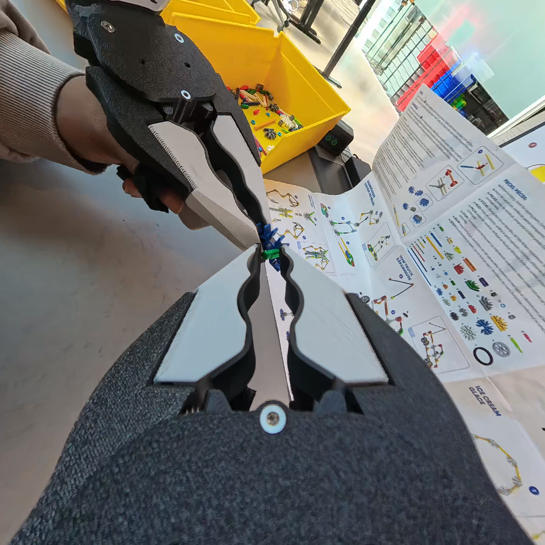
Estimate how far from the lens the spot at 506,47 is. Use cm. approx. 281.6 centimeters
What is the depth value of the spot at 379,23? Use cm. approx. 429.3 centimeters
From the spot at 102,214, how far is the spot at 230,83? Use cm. approx. 38.6 centimeters
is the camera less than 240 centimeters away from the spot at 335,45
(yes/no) no
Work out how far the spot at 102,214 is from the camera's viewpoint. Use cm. approx. 25.1 centimeters
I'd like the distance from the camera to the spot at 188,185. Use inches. approx. 5.2 inches
